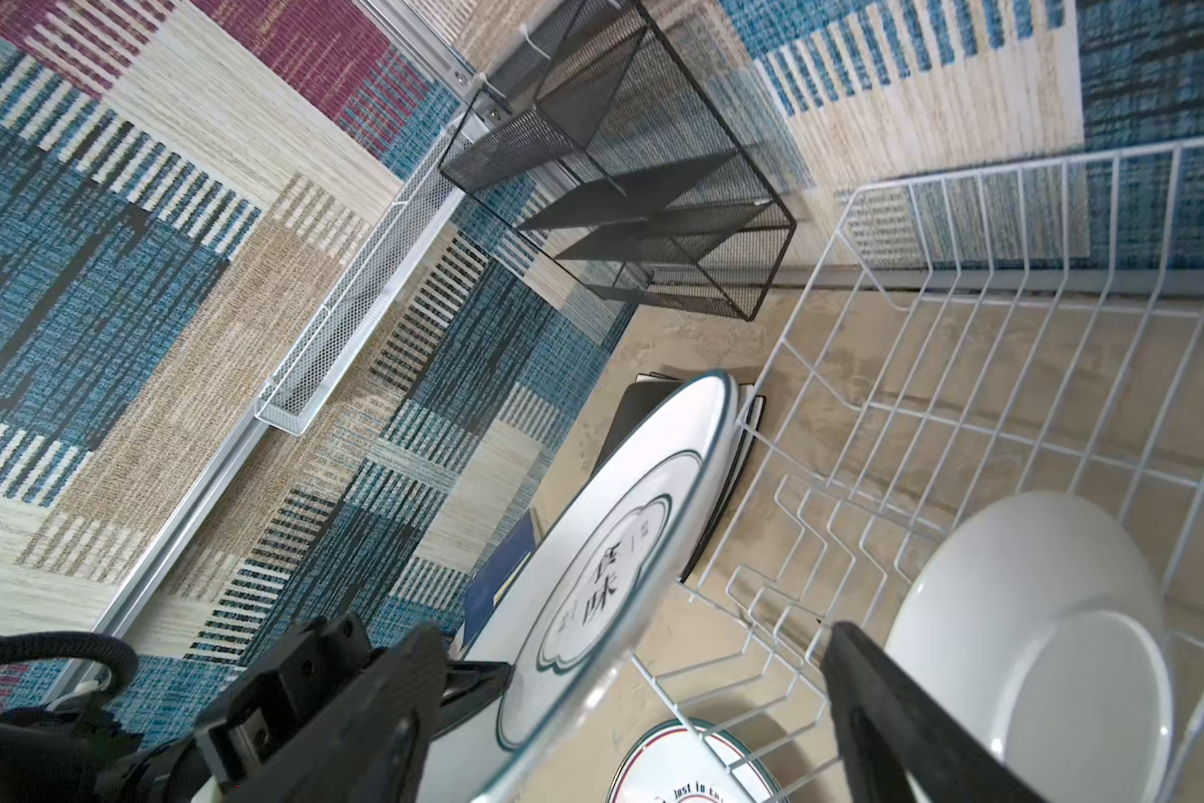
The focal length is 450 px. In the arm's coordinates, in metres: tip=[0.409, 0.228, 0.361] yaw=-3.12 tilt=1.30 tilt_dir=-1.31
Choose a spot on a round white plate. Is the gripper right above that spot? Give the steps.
Round white plate: pixel (671, 771)
Where the gripper would land: (976, 774)
Error right in the picture ~ -0.231 m
Error up in the picture ~ 0.016 m
Picture right, in the arm's axes = (cos(yaw), sin(yaw)) = (cos(-3.12), sin(-3.12)) = (-1.000, -0.022)
Picture up, in the arm's axes = (-sin(yaw), cos(yaw)) = (0.022, -1.000)
Move = error right * picture right + error up * picture up = -0.231 * (-1.000, -0.022) + 0.016 * (0.022, -1.000) = (0.231, -0.011) m
Goal = tip + move = (0.409, 0.228) + (0.231, -0.011) = (0.640, 0.217) m
Length of the move = sqrt(0.231**2 + (-0.011)**2) = 0.231 m
Lined up (within 0.02 m)? 0.231 >= 0.02, so no
